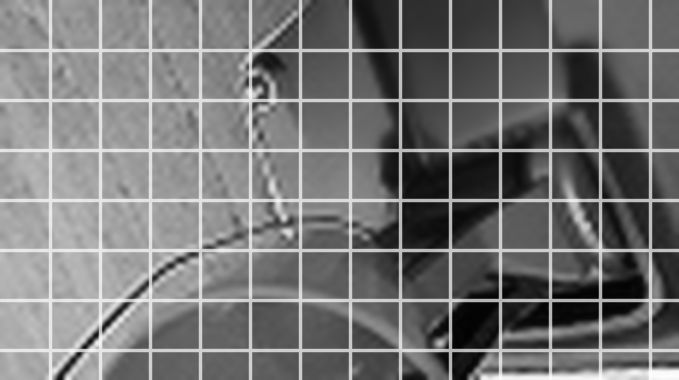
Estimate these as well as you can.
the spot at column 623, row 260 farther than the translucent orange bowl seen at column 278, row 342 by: 0.231 m
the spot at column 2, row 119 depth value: 1.923 m
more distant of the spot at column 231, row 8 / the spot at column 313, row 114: the spot at column 231, row 8
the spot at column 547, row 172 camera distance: 0.401 m
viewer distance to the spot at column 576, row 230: 0.393 m
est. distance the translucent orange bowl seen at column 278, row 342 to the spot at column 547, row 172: 0.292 m
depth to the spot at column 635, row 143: 0.410 m
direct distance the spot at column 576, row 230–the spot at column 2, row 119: 2.086 m
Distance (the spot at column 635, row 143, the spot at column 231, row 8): 0.854 m
